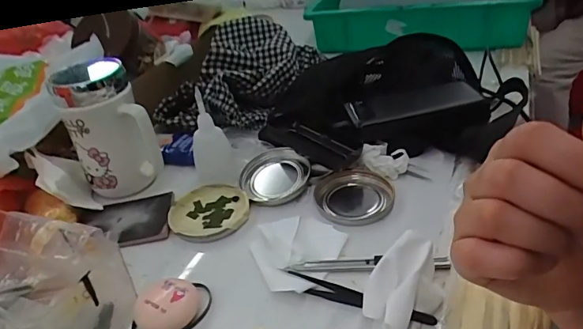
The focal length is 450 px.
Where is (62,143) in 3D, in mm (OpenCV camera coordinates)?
(-279, -25, 547)

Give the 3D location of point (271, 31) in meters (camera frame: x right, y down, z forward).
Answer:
(-0.031, -0.204, 0.688)

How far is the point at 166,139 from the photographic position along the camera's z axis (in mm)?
569

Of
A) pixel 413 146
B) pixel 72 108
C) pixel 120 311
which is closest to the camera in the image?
pixel 120 311

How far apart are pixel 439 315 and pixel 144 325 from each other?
8.65 inches

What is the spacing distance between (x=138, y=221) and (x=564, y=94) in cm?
147.8

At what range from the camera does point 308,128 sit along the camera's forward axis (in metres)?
0.53

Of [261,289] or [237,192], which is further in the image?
[237,192]

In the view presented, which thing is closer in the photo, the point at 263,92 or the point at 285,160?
the point at 285,160

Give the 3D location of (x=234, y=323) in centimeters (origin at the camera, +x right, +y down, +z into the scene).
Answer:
(-4.4, 12.2, 34.6)

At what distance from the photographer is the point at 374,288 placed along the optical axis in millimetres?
325

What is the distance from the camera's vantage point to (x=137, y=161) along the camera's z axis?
482mm

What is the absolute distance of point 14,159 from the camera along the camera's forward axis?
44.3 cm

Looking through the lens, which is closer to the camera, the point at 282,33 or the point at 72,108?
the point at 72,108

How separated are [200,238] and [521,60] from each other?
558mm

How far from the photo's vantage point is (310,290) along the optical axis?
0.36m

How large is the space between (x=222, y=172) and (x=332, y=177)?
0.13 m

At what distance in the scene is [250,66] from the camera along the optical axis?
1.956 ft

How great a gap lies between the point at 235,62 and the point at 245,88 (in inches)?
1.42

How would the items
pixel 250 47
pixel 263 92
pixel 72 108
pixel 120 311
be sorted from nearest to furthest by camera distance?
pixel 120 311, pixel 72 108, pixel 263 92, pixel 250 47

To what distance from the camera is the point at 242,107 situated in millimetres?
597

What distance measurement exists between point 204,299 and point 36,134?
25.0cm

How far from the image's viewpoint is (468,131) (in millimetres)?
475
